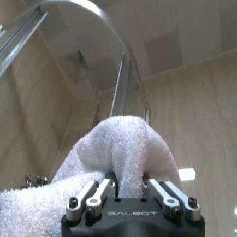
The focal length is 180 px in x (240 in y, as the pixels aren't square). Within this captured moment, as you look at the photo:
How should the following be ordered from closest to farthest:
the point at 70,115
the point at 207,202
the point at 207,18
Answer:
1. the point at 207,202
2. the point at 207,18
3. the point at 70,115

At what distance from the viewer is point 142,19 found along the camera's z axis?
1.25 meters

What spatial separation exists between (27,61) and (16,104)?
27.1cm

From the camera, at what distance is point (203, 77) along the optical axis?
1267mm

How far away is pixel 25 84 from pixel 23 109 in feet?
0.47

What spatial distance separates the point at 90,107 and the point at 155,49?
680mm

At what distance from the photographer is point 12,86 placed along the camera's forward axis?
1195mm

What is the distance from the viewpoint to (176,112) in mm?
1206

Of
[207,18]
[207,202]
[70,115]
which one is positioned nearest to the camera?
[207,202]

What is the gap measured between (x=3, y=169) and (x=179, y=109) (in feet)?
3.83

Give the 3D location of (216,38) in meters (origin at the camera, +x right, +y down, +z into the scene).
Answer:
(0.681, -0.422, 1.241)

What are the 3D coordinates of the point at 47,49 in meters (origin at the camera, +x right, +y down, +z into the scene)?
(-0.600, -0.440, 1.504)

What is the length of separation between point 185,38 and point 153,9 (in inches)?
10.92

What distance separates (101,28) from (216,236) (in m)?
1.18

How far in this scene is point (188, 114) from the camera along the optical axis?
3.780 feet

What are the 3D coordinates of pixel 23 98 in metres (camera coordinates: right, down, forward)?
(-0.672, -0.109, 1.254)

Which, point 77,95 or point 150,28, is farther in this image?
point 77,95

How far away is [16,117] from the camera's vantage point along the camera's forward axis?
1.19 meters

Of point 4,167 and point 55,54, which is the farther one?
point 55,54

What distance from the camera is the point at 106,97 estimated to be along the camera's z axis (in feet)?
5.25

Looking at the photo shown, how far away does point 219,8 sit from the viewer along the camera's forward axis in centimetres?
114.3

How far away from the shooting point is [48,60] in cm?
149.9

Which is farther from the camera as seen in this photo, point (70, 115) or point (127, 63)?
point (70, 115)
